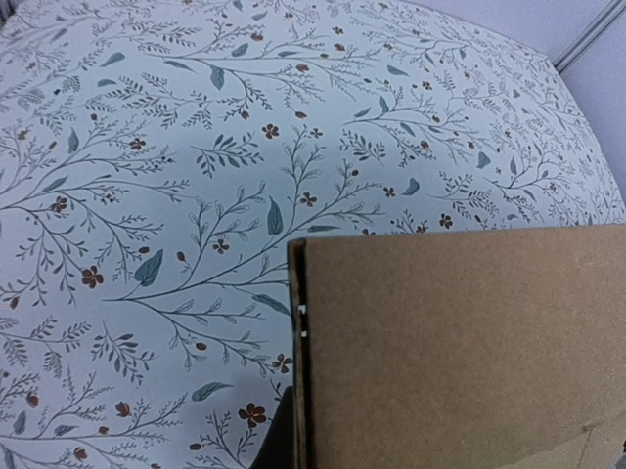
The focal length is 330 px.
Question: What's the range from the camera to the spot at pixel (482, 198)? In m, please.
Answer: Relative to the camera, the spot at pixel (482, 198) sits at a depth of 0.351 metres.

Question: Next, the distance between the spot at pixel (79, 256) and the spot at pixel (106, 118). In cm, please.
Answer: The spot at pixel (79, 256) and the spot at pixel (106, 118) sit about 14.0 centimetres from each other.

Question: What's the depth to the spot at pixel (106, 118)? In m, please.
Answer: Measured from the camera, the spot at pixel (106, 118) is 0.274 metres away.

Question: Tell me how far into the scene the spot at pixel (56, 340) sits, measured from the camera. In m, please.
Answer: The distance from the camera to the spot at pixel (56, 340) is 0.198 metres.

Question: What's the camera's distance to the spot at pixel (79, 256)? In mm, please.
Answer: Seen from the camera, the spot at pixel (79, 256) lies at a depth of 226 millimetres.

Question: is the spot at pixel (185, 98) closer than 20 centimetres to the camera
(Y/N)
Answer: N

